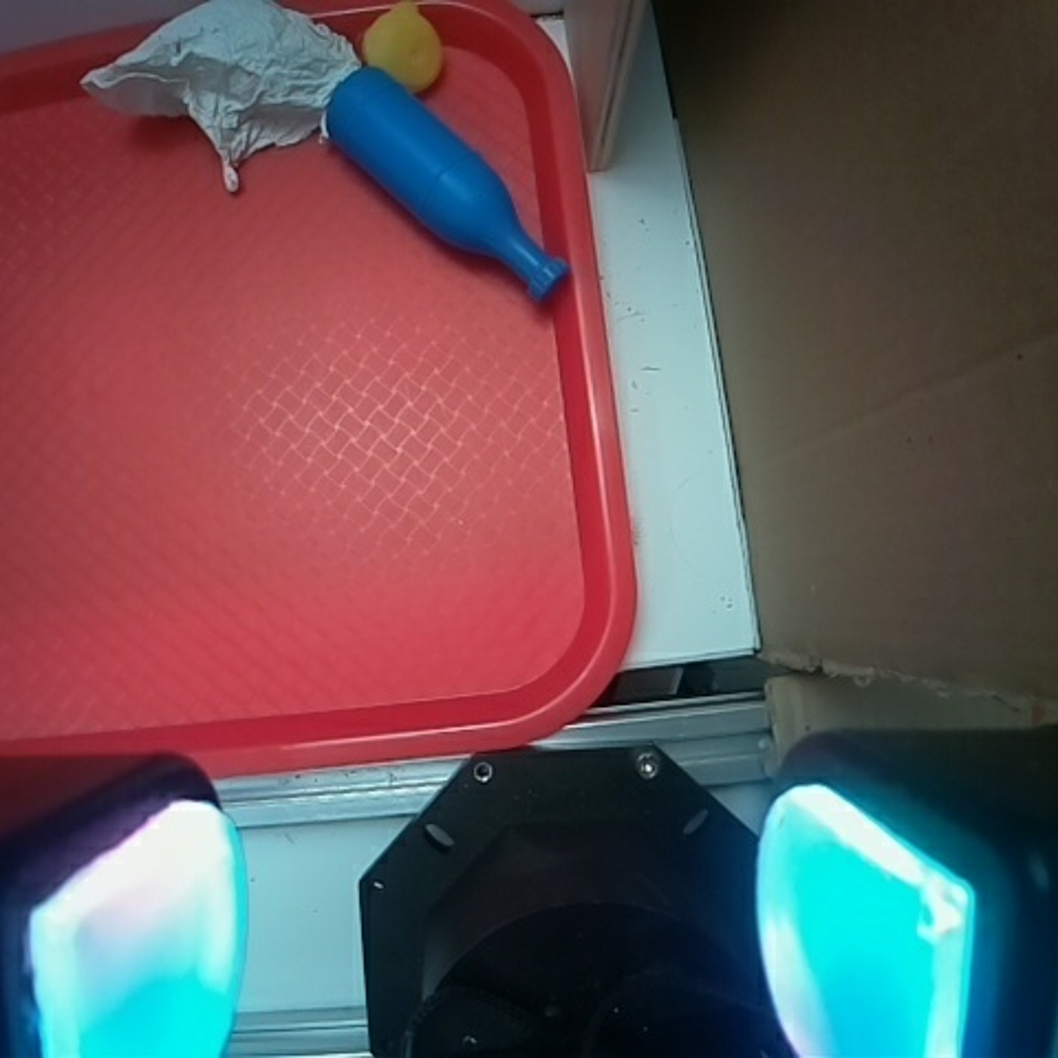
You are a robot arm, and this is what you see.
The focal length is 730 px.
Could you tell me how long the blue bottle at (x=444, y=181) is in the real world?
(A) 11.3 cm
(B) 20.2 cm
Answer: (A) 11.3 cm
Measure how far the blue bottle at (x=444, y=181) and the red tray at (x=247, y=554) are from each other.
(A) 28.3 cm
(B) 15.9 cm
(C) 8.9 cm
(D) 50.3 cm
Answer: (B) 15.9 cm
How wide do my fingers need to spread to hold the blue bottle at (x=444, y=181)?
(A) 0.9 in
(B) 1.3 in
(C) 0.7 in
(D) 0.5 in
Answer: (B) 1.3 in
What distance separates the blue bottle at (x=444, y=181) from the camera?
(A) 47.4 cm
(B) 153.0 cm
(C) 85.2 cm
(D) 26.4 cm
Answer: (D) 26.4 cm
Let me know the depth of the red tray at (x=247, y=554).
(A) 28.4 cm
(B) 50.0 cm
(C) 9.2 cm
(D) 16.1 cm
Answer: (A) 28.4 cm
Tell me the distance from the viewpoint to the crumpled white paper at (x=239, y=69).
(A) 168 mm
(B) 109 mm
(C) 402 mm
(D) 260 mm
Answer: (D) 260 mm
